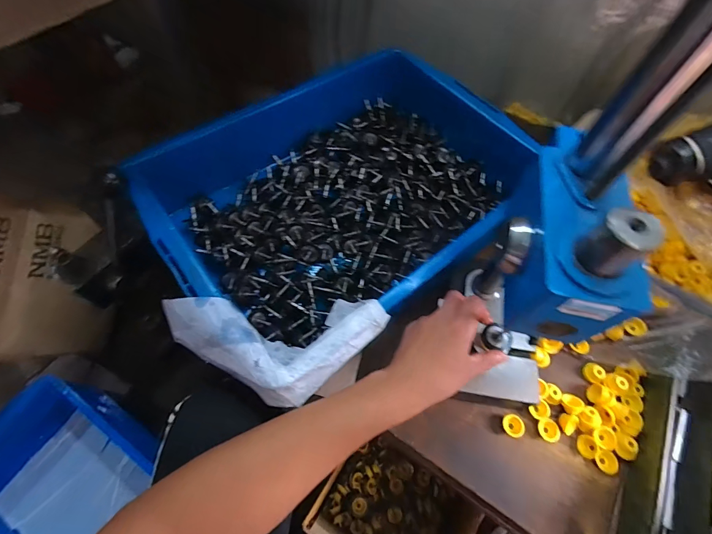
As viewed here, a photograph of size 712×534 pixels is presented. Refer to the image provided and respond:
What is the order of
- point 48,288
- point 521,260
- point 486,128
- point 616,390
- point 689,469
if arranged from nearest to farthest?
1. point 521,260
2. point 689,469
3. point 616,390
4. point 486,128
5. point 48,288

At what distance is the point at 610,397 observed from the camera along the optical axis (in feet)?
1.458

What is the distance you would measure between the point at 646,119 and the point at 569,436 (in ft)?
1.233

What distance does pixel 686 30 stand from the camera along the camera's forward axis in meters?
0.185

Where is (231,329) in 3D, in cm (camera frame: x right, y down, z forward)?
(-12.4, 6.3, 35.2)

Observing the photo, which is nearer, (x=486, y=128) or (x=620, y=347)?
(x=620, y=347)

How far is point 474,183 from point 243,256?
1.273 feet

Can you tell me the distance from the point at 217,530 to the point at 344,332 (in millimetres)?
186

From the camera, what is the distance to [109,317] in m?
0.805

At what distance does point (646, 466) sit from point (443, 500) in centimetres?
38.2

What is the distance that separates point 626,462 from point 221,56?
3.033 feet

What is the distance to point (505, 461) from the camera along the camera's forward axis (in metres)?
0.430

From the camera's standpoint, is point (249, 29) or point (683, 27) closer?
point (683, 27)

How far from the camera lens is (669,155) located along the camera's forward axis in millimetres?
453

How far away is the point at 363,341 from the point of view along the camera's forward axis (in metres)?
0.366

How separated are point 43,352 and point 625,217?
971mm

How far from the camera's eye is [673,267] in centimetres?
49.1

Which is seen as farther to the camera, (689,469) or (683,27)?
(689,469)

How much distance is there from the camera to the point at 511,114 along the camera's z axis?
0.683 meters

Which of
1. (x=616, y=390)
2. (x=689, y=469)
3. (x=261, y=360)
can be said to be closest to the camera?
(x=261, y=360)

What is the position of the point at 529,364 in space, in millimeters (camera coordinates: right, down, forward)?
(213, 120, 432)

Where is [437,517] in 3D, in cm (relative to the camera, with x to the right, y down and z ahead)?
(15.1, 46.2, 65.2)

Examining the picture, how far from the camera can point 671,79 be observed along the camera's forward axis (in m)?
0.200
